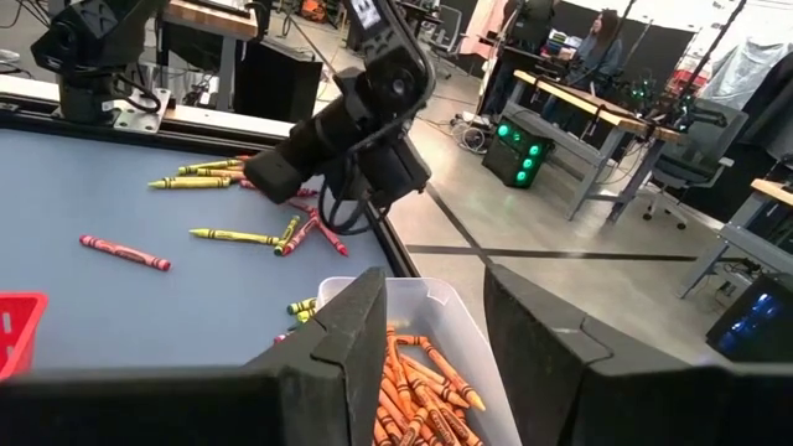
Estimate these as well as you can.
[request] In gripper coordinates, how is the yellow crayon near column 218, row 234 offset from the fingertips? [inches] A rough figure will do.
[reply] It's 8 inches to the left, 4 inches down and 12 inches forward.
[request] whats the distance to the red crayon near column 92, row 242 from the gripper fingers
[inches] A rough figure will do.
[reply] The red crayon near column 92, row 242 is 15 inches away.
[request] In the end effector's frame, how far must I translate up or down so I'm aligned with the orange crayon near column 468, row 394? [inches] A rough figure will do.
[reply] In the gripper frame, the vertical correction needed to align with the orange crayon near column 468, row 394 is 7 inches down.
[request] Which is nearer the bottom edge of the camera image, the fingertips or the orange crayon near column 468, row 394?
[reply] The orange crayon near column 468, row 394 is nearer the bottom of the camera image than the fingertips.
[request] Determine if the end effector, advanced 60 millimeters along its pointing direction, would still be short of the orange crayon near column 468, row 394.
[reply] yes
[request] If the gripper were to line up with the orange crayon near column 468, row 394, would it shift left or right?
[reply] Right, as far as I can tell.
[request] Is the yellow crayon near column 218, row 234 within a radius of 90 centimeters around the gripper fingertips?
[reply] yes
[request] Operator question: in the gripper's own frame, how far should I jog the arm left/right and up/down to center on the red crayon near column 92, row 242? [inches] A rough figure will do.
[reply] The sideways and vertical offset from the gripper's axis to the red crayon near column 92, row 242 is 11 inches to the left and 4 inches down.
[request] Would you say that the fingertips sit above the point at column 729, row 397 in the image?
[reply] Yes.
